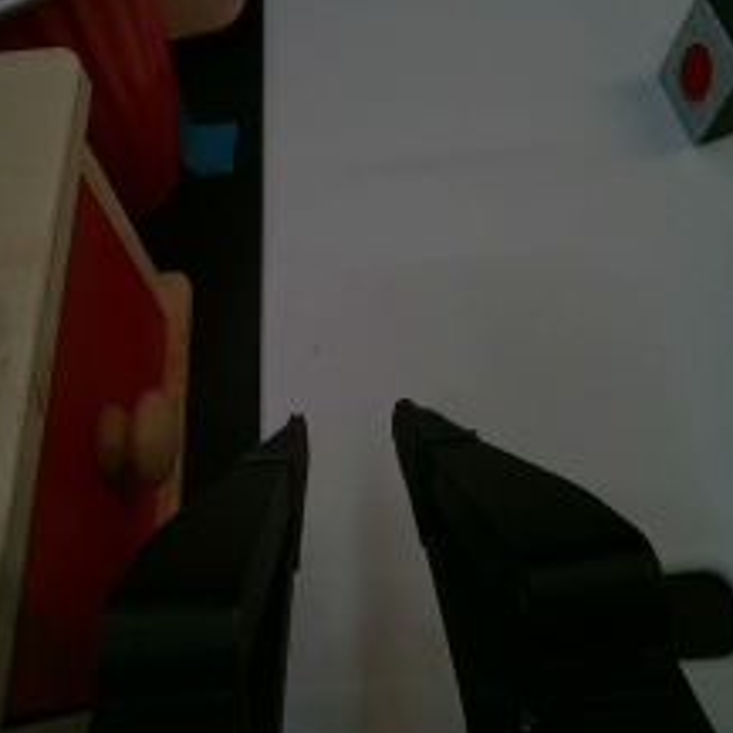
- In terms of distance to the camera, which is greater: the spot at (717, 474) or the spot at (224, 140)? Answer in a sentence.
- The spot at (224, 140) lies farther out.
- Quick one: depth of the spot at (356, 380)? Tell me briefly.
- Close to 8.4 inches.
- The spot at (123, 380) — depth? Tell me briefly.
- Estimated at 6.7 inches.
